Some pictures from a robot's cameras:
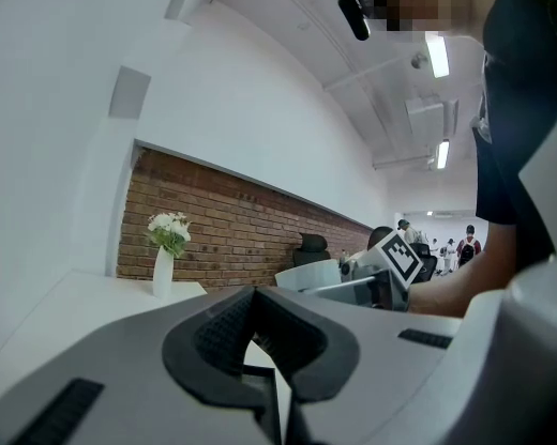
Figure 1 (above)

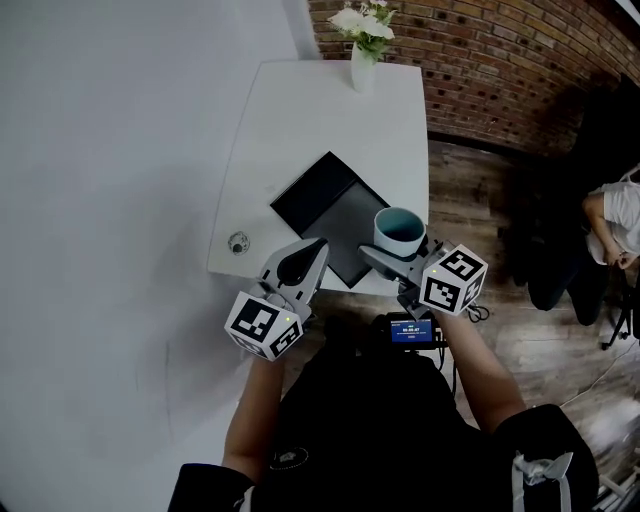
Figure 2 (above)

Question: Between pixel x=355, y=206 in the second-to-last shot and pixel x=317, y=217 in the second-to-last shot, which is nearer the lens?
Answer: pixel x=317, y=217 in the second-to-last shot

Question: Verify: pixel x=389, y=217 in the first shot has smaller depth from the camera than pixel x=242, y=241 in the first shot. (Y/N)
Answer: N

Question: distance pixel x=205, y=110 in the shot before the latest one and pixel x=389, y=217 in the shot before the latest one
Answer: ~525.5 centimeters

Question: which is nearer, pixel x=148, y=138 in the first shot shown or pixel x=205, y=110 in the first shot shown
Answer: pixel x=148, y=138 in the first shot shown

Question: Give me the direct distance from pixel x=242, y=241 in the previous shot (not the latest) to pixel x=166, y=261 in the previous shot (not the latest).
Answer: ~66.7 centimeters

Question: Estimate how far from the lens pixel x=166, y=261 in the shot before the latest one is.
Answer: ~50.0 centimeters

